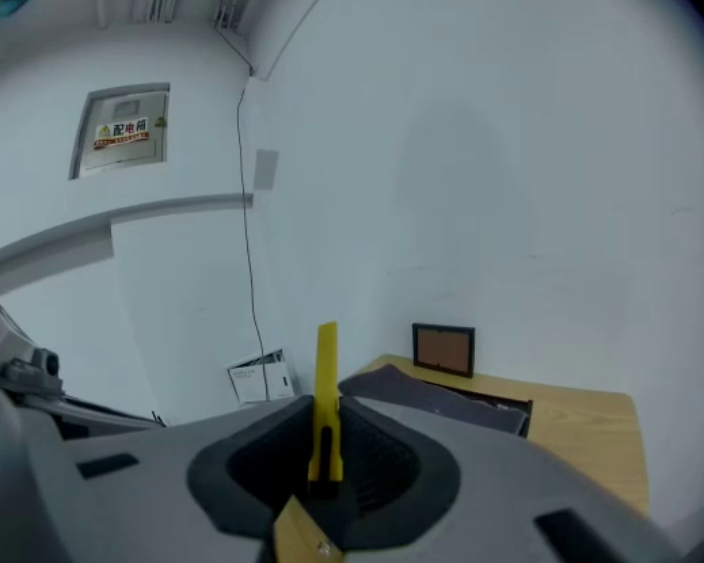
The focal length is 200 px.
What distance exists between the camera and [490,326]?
37.2 centimetres

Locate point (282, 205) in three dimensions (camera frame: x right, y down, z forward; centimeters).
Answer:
(-30.1, -34.4, 85.9)

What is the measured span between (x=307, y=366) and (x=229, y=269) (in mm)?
593

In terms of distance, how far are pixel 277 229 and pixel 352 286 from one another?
521 mm

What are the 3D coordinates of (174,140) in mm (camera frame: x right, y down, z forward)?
(-793, -685, 646)

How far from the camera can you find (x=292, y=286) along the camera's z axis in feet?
2.929

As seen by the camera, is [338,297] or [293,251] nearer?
[338,297]

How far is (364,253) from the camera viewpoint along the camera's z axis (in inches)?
23.14

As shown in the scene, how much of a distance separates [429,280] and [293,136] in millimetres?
757

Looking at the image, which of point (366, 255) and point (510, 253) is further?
point (366, 255)

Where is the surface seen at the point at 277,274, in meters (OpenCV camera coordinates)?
(-0.362, -0.037, 0.957)

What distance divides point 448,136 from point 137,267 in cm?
111.7

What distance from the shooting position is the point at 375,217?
0.537 meters

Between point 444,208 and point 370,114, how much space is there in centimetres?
32.3

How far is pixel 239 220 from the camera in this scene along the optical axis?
2.872 feet

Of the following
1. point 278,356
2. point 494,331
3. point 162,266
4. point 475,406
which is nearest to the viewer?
point 475,406

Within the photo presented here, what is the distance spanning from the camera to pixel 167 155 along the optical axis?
24.87 inches

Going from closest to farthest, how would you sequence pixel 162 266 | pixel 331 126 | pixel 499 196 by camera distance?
pixel 499 196, pixel 331 126, pixel 162 266

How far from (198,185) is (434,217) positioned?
942 mm

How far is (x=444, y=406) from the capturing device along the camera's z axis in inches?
9.39

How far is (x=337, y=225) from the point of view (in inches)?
25.39

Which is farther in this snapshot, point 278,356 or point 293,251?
point 278,356

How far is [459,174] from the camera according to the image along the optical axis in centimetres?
36.6
